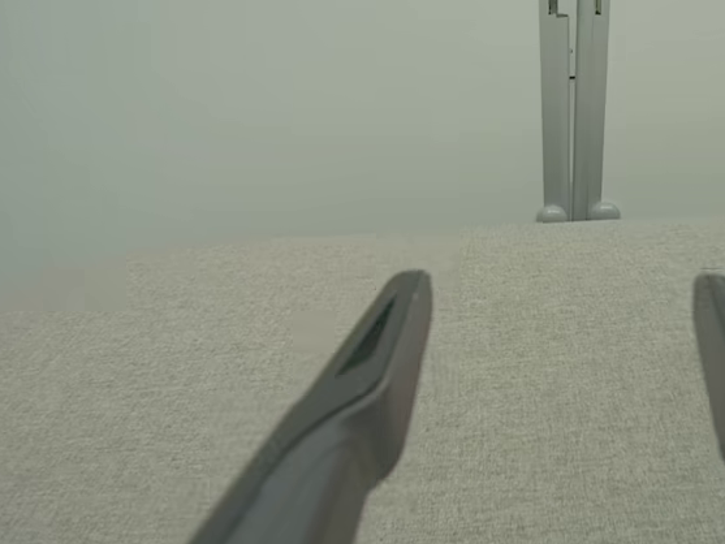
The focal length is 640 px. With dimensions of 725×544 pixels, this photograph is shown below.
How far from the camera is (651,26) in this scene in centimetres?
64.3

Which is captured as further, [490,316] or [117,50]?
[117,50]

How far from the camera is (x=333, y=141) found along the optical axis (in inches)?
30.21

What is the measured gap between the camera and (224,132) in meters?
0.782

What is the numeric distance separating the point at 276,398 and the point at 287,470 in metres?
0.251

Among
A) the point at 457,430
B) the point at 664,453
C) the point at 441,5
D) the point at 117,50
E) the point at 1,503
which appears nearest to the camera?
the point at 664,453

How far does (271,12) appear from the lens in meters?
0.707

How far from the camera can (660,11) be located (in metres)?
0.634

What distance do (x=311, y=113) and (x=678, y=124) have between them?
0.430m

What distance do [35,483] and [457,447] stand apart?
17.7cm

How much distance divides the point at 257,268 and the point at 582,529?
0.943 feet

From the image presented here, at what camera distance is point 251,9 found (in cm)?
70.9

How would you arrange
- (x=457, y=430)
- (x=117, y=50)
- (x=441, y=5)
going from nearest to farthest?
1. (x=457, y=430)
2. (x=441, y=5)
3. (x=117, y=50)

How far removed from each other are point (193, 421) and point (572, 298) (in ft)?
0.652

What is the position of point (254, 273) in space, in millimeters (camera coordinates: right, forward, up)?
(-66, 442, -1)

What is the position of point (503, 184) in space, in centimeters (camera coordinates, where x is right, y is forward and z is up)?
(16.9, 76.2, 10.9)

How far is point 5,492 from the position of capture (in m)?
0.306

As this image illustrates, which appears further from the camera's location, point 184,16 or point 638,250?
point 184,16

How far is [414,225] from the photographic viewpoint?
31.72 inches

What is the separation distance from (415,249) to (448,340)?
0.401 ft

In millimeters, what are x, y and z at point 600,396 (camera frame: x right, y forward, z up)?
(106, 272, -57)

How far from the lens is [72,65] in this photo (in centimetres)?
76.9

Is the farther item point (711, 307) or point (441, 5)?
point (441, 5)
